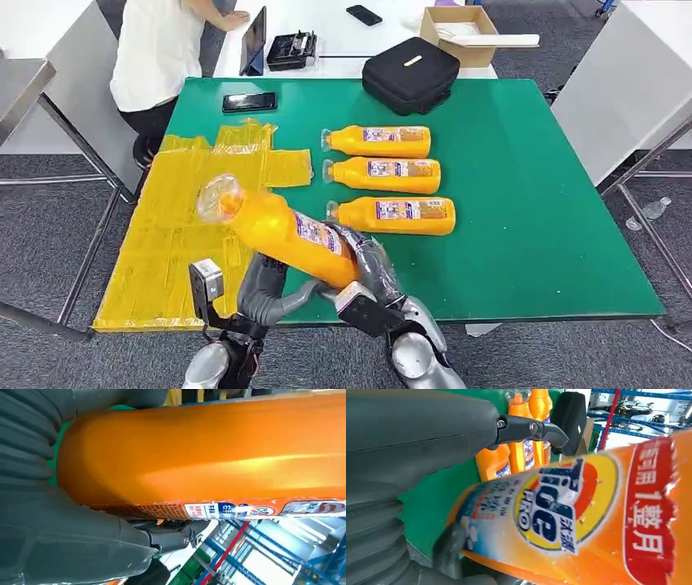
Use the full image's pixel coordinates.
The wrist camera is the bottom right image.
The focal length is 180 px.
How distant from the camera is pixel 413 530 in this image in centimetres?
30.9

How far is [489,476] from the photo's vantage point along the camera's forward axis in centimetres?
38.2

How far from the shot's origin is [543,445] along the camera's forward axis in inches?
21.51

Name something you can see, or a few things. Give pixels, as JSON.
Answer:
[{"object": "bottle", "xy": [591, 512]}]
